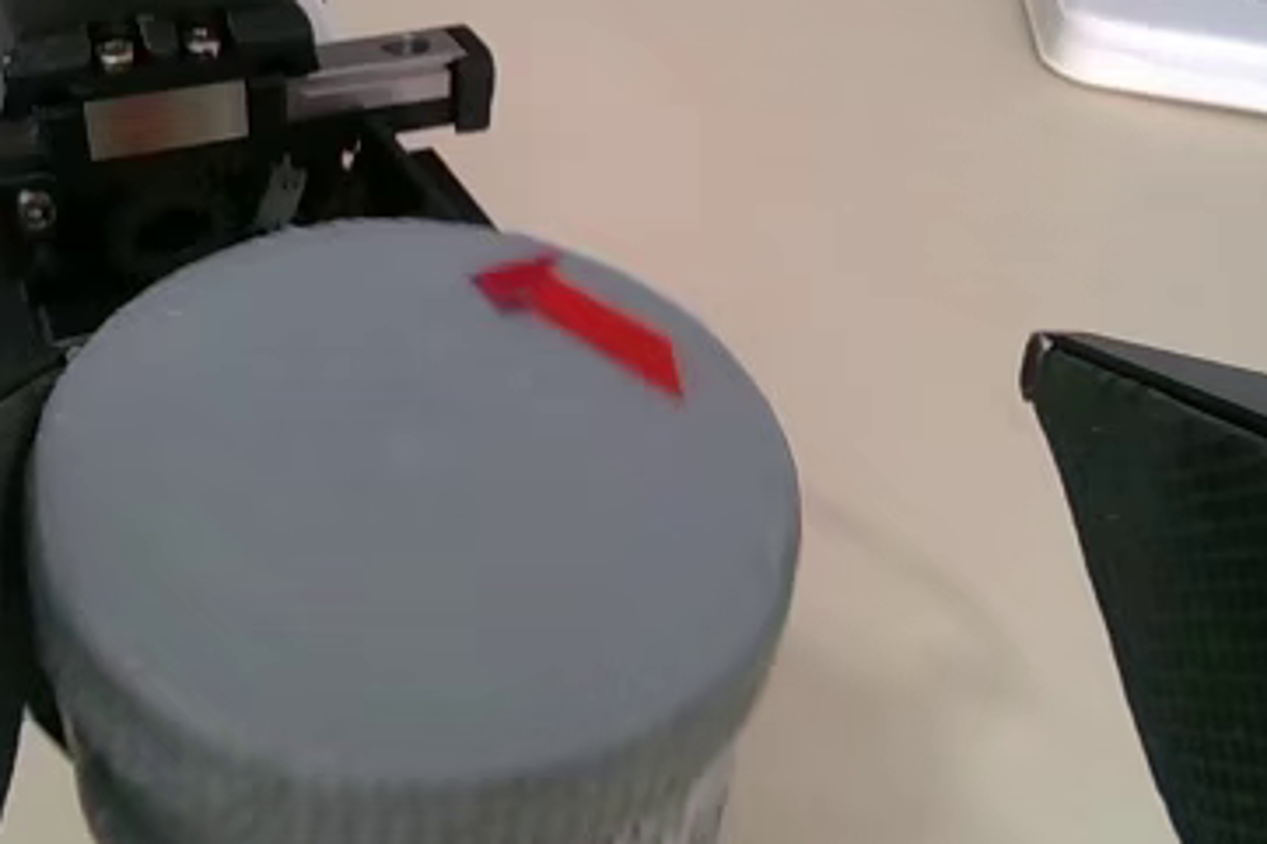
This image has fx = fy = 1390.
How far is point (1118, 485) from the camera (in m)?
0.091
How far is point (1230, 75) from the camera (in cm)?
54.2
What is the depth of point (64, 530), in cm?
7.9
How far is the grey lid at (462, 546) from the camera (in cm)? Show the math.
Real size ≈ 4.6 cm
Endpoints: (33, 546), (796, 546)
Size in the image = 796 − 33 = 763 px
Depth = focal length × real size ÷ size in the image = 1390 × 4.6 ÷ 763 = 8.4 cm
